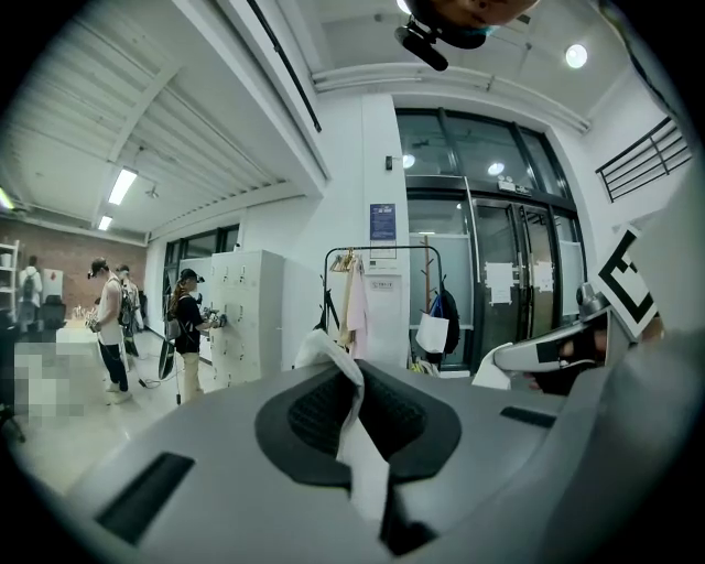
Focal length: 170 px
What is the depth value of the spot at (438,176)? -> 201.6 cm
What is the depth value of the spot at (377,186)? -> 192.7 cm
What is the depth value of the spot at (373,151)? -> 197.3 cm
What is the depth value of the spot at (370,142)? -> 199.4 cm
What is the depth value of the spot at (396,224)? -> 184.7 cm
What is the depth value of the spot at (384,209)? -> 188.3 cm
